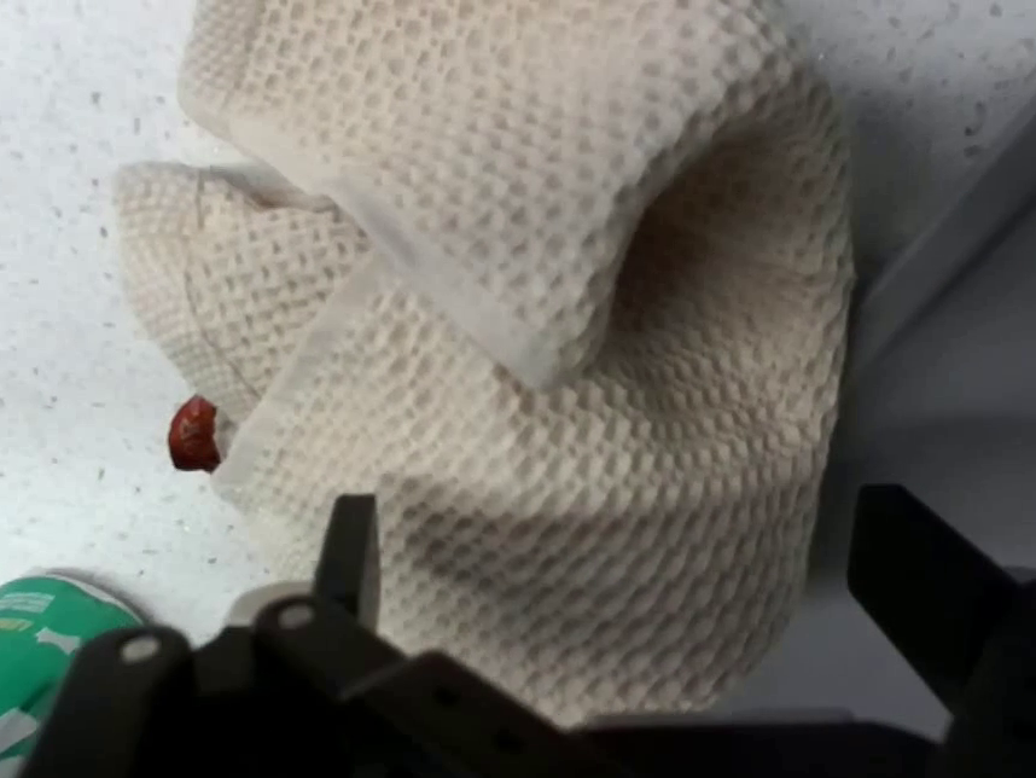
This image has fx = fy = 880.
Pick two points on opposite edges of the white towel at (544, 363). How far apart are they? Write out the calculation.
True size ≈ 14.0 cm
Edges: (173, 363), (843, 363)
Size in the image = 843 − 173 = 670 px
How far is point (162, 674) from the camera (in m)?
0.102
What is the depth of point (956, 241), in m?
0.179
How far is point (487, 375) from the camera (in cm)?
15.5
